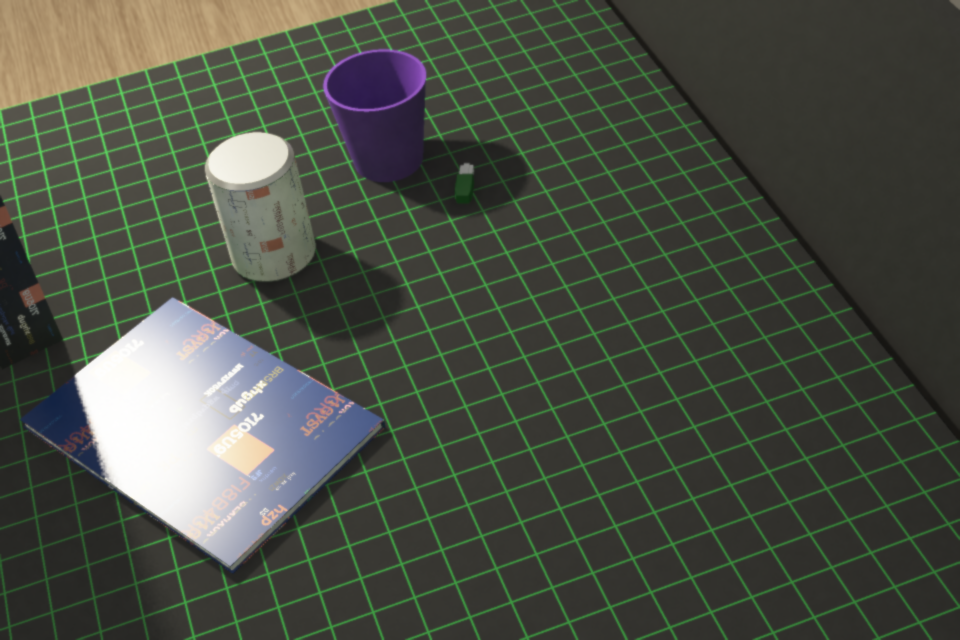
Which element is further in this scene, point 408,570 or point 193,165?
point 193,165

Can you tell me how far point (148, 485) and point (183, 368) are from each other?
119 millimetres

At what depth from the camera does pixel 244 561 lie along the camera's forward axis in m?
1.016

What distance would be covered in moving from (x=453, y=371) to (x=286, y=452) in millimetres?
149

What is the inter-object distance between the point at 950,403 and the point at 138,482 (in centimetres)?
61.0

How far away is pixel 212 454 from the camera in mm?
1078

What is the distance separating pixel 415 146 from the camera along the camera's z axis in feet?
4.220

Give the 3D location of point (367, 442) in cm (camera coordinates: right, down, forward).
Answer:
(-8.6, 9.3, 108.4)

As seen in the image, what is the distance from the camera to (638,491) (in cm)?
102.9

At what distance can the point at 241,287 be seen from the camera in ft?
4.005

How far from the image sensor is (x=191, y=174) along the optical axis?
1337 mm

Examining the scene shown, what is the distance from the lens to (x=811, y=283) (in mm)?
1160

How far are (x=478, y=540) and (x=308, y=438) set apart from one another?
16.1 cm

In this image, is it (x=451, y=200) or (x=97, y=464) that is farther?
(x=451, y=200)

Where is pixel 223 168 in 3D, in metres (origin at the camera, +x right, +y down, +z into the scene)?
(-0.209, -0.124, 1.161)

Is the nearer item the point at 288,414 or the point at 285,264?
the point at 288,414

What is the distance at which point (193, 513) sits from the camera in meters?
1.040
